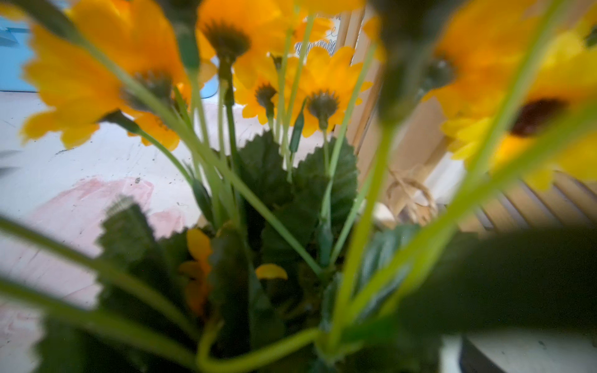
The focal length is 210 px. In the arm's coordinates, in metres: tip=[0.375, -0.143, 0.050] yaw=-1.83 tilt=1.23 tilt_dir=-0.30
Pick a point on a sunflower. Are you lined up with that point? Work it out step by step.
Sunflower: at (81, 92)
Spot straight below the gripper: (288, 321)
Error right in the image ≈ -0.083 m
Error up in the image ≈ 0.045 m
Image right, in the arm's axes = (cos(yaw), sin(yaw)) = (cos(-1.83), sin(-1.83)) = (-0.256, -0.967)
Image up, in the arm's axes = (-sin(yaw), cos(yaw)) = (0.967, -0.256)
Move = error right × image right + error up × image up = -0.083 × (-0.256, -0.967) + 0.045 × (0.967, -0.256) = (0.065, 0.069) m
Goal = tip + move = (0.375, -0.143) + (0.065, 0.069) = (0.440, -0.074) m
Length of the move = √(0.065² + 0.069²) = 0.095 m
Lined up (within 0.02 m)? 0.095 ≥ 0.02, so no
